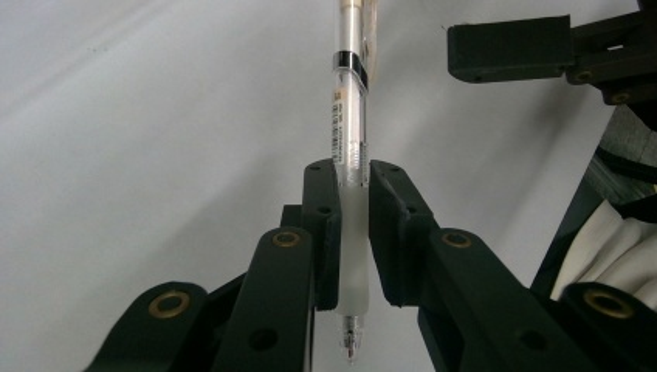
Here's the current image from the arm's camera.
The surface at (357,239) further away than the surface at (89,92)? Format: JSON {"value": false}
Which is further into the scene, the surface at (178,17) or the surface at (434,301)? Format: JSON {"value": "surface at (178,17)"}
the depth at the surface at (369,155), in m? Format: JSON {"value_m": 0.161}
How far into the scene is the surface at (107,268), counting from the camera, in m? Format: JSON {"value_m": 0.120}
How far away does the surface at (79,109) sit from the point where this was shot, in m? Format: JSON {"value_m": 0.128}
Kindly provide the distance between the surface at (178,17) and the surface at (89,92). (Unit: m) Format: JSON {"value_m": 0.050}
